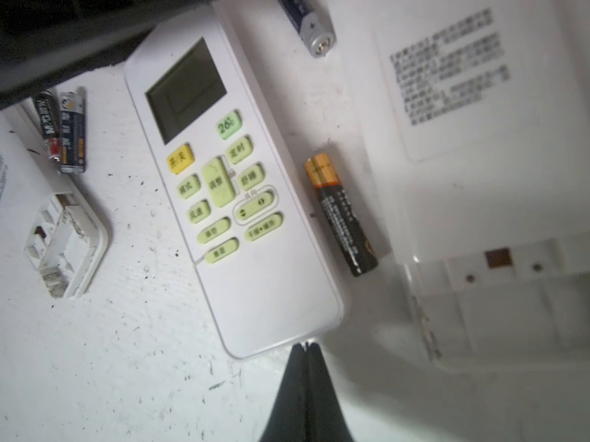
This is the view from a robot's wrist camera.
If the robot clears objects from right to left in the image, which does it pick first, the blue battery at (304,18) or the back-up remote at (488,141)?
The back-up remote.
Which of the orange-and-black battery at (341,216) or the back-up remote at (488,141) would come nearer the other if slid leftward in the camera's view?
The back-up remote.
